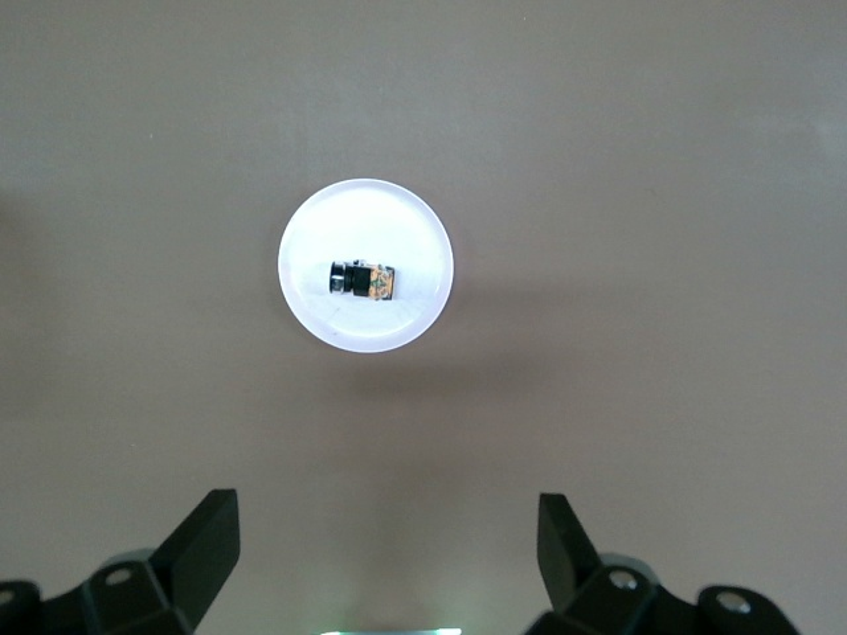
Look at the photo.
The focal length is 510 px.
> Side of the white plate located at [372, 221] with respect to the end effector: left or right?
left
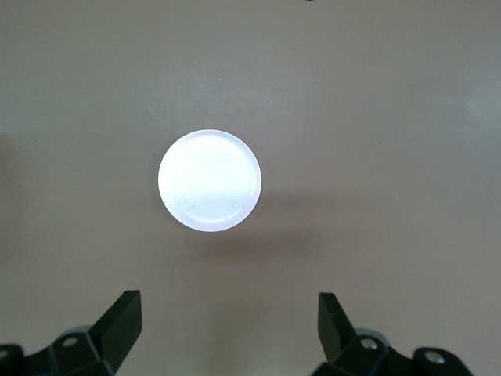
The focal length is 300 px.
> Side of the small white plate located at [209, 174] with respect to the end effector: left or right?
left
